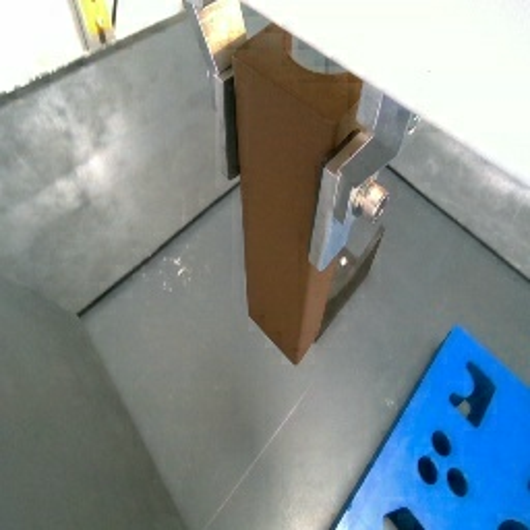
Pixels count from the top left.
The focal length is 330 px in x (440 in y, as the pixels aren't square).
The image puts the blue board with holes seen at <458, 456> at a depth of 30.4 centimeters.
